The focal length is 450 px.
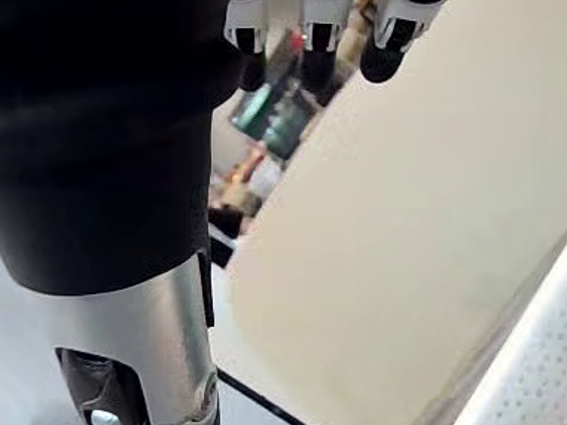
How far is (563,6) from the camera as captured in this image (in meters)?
0.30

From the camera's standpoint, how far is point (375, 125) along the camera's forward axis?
33.4cm

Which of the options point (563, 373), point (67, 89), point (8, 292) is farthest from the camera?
point (8, 292)

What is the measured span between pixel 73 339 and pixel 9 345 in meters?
0.42

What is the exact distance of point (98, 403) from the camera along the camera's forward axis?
0.07 metres

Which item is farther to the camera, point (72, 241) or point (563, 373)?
point (563, 373)

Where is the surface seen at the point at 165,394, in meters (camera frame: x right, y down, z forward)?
(-0.019, 0.029, 0.071)

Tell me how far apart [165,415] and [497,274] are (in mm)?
287

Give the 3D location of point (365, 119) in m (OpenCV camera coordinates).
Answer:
(0.061, -0.070, 0.339)

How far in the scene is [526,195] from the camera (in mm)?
310

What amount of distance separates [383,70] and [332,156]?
0.551 feet

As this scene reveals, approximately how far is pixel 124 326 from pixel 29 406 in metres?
0.44

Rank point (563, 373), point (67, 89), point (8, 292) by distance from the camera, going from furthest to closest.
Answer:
point (8, 292), point (563, 373), point (67, 89)

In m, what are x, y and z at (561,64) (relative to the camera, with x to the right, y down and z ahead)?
(0.181, -0.097, 0.304)

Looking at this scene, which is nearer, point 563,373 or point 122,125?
point 122,125

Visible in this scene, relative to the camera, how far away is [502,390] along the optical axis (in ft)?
0.95

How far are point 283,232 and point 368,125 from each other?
0.10m

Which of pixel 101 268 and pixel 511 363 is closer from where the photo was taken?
pixel 101 268

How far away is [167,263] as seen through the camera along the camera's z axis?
0.200 ft

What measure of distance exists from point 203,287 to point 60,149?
3.7 centimetres

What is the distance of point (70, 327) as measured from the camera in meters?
0.06

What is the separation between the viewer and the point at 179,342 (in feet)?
0.22

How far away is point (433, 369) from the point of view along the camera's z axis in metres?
0.31
